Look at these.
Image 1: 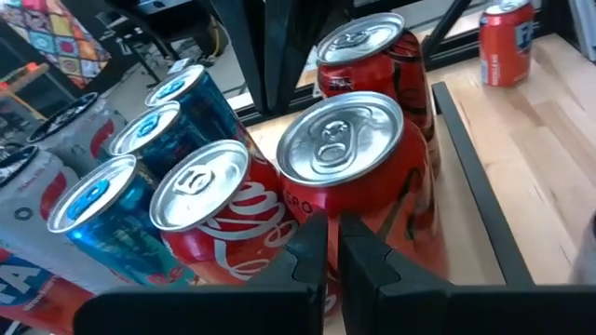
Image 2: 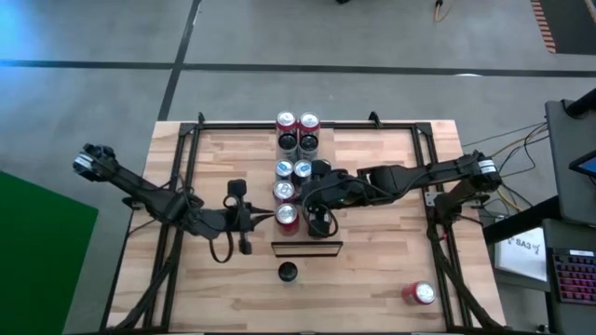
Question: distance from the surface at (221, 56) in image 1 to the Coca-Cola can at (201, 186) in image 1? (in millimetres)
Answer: 4379

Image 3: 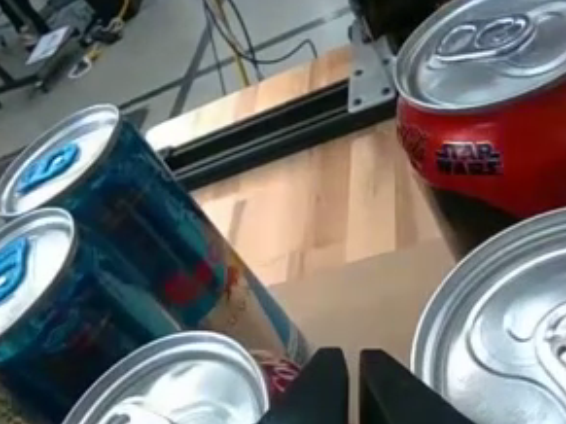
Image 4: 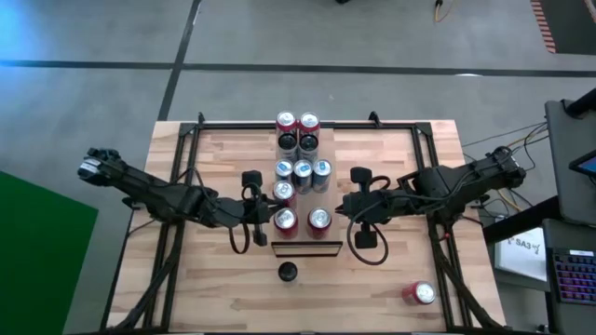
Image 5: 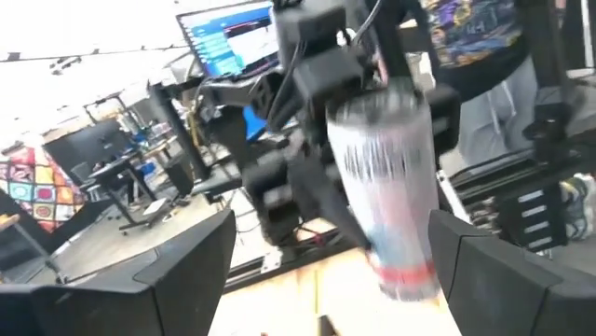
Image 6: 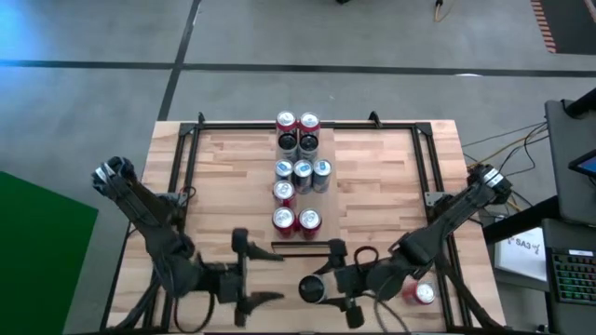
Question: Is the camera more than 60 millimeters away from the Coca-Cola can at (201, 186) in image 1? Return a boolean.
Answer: true

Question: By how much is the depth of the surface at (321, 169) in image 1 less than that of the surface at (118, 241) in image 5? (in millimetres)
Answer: 3835

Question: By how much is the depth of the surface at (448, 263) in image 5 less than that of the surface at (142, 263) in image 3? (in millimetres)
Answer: 116

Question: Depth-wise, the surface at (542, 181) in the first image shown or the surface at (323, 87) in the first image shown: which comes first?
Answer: surface at (323, 87) in the first image shown

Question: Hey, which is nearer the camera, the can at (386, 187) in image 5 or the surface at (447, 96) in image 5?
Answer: can at (386, 187) in image 5

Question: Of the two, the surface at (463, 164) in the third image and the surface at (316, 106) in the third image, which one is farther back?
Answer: surface at (316, 106) in the third image

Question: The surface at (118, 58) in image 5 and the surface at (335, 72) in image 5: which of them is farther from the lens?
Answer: surface at (118, 58) in image 5

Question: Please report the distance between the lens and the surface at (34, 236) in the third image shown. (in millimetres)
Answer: 177

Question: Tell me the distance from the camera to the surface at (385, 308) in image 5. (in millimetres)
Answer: 518

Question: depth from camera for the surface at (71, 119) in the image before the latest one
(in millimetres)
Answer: 4630

